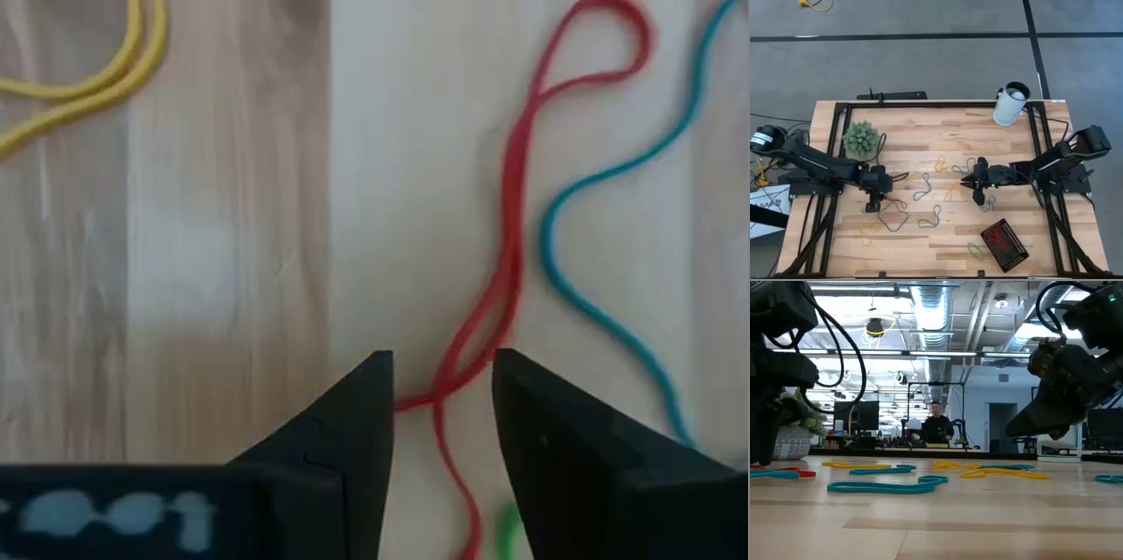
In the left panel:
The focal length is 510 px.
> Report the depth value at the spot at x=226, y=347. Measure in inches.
4.4 inches
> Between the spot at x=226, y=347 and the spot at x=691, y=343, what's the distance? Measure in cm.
11.1 centimeters
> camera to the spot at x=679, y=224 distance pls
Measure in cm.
11.9 centimeters
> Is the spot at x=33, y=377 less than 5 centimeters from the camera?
Nope
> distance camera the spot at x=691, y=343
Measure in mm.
120 millimeters
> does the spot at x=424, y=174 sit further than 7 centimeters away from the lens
Yep
